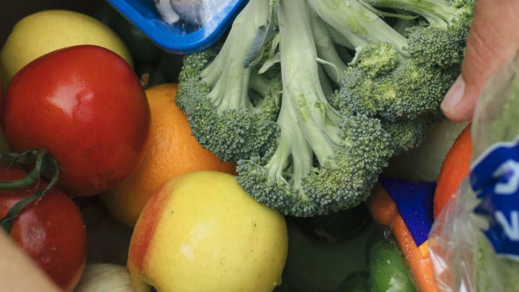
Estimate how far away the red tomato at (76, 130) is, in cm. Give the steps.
Edge pixels: (79, 45), (80, 196)
Real span: about 6.8 cm
Span in pixels = sqrt((80 - 79)^2 + (196 - 45)^2) = 151 px
Focal length: about 1410 px
Depth = focal length * real span / span in pixels = 1410 * 6.8 / 151 = 63.5 cm
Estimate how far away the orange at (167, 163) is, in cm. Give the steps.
Edge pixels: (101, 199), (191, 132)
Real span: about 5.4 cm
Span in pixels = sqrt((191 - 101)^2 + (199 - 132)^2) = 112 px
Depth = focal length * real span / span in pixels = 1410 * 5.4 / 112 = 68.0 cm
